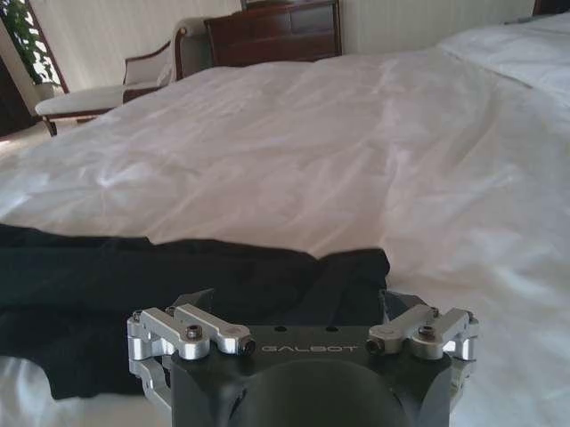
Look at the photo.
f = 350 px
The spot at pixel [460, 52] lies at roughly 47.7 in from the camera.
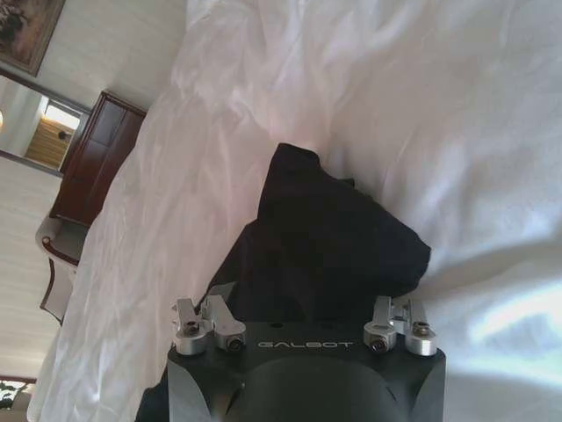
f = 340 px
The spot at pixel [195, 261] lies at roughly 16.6 in from the camera.
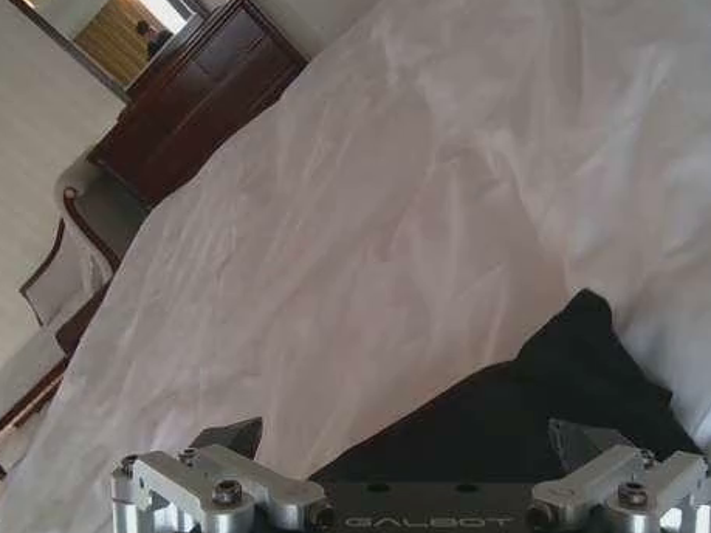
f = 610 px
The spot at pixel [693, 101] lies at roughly 15.5 in from the camera.
